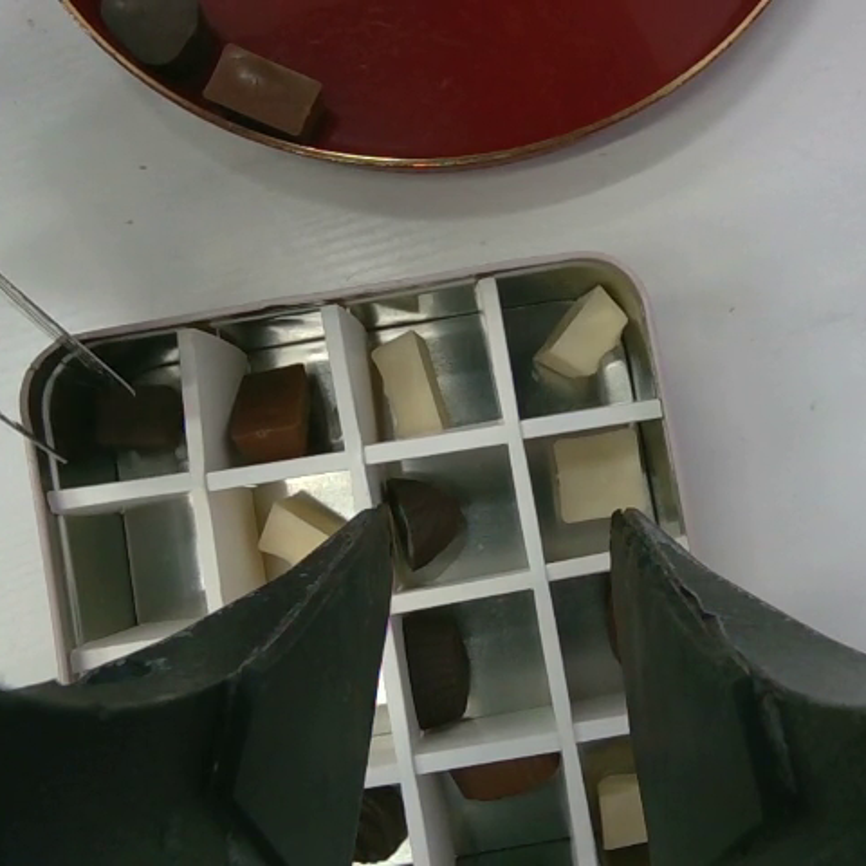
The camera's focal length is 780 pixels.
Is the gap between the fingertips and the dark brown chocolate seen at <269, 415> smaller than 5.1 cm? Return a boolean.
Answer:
False
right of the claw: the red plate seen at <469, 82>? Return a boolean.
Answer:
False
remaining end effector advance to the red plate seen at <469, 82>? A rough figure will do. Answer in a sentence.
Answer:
In the pointing direction, the distance still to close between the jaws and the red plate seen at <469, 82> is 19 cm.
